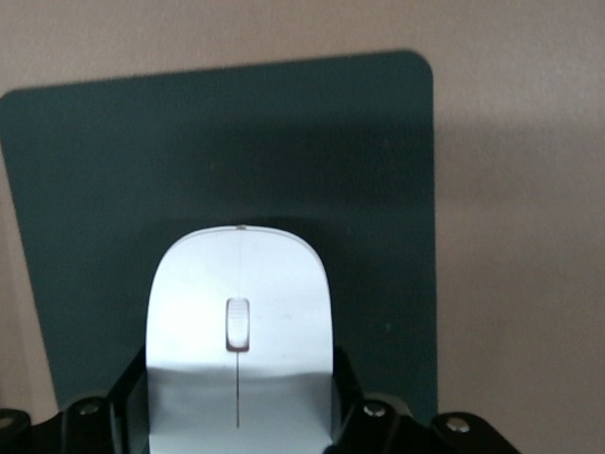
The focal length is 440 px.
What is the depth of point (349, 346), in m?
0.182
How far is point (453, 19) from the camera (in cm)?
15.7
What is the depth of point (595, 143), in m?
0.166
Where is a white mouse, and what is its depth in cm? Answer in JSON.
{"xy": [240, 327], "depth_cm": 13.0}
